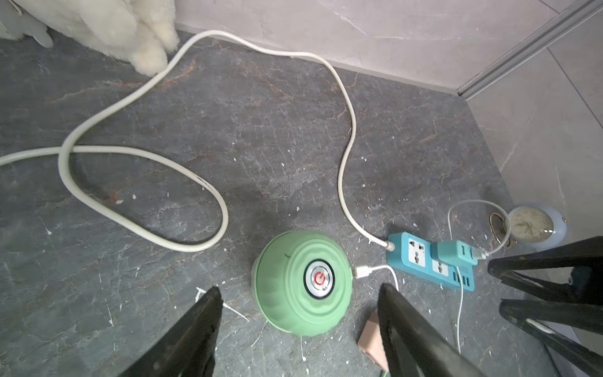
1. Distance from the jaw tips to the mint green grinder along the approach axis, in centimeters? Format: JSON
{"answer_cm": 6.2}
